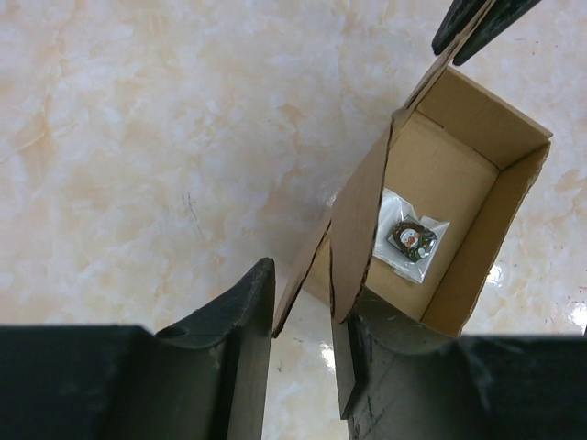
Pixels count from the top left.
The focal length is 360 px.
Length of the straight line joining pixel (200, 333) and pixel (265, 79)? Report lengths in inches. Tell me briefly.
Measured point to point, pixel (200, 333) and pixel (265, 79) are 10.8 in apart.
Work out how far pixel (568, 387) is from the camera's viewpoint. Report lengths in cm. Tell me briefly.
Along the camera's viewing axis, pixel (568, 387) is 3.0 cm out.
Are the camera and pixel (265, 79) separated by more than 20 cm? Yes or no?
Yes
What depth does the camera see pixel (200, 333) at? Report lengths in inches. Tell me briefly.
From where the picture was taken, pixel (200, 333) is about 2.9 in away.
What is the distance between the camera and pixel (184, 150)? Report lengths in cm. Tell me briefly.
Pixel (184, 150) sits 29.0 cm from the camera.
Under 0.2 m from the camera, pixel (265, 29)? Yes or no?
No
